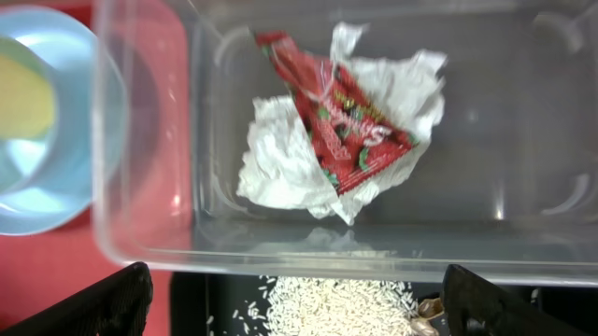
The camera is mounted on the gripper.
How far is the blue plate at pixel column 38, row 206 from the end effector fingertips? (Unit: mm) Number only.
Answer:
266
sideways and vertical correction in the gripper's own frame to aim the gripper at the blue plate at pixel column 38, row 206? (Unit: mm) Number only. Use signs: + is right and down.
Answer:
-216, 63
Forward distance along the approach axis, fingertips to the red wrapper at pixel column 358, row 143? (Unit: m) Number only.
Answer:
0.096
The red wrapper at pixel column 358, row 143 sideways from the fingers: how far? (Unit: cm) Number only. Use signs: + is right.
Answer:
3.6
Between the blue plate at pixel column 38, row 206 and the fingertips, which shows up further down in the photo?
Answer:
the fingertips
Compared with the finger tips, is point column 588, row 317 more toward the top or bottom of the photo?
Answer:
bottom
